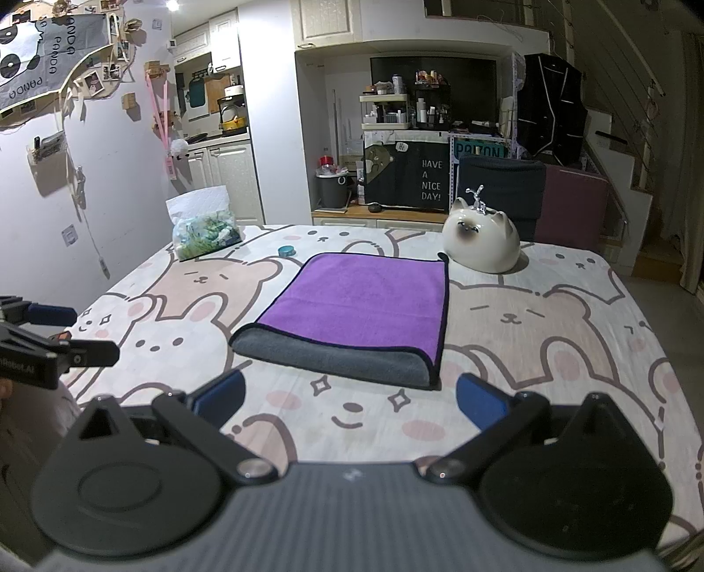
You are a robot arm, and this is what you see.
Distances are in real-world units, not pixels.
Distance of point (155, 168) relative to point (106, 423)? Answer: 53 in
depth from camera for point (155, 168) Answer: 42 in
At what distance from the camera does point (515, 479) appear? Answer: 2 in
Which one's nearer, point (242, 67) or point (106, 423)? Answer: Point (106, 423)
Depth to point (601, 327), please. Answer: 18 in
